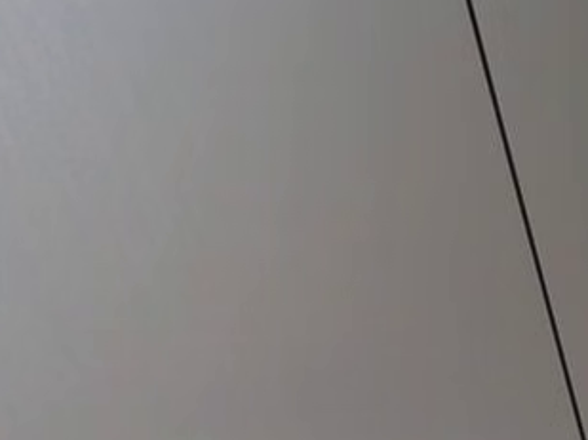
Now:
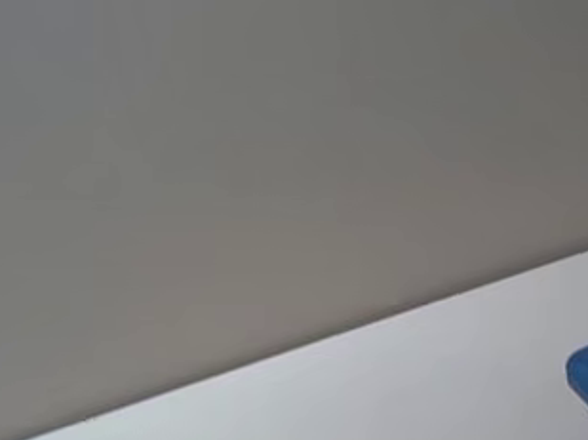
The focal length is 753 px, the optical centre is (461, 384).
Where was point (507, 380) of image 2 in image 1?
out of view
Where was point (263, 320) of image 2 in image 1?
out of view
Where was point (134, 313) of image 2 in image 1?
out of view
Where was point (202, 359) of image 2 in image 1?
out of view
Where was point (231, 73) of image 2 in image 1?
out of view
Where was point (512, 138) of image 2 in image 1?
out of view
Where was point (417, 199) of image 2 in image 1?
out of view
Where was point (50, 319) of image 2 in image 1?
out of view
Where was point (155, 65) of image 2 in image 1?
out of view
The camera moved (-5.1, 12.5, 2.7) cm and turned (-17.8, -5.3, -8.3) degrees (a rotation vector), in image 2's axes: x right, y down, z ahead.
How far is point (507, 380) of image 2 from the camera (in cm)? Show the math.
Same point in image 1: out of view, so can't triangulate
Depth ≈ 41.6 cm
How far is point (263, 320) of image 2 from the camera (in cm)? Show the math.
Same point in image 1: out of view, so can't triangulate
Depth ≈ 49.0 cm
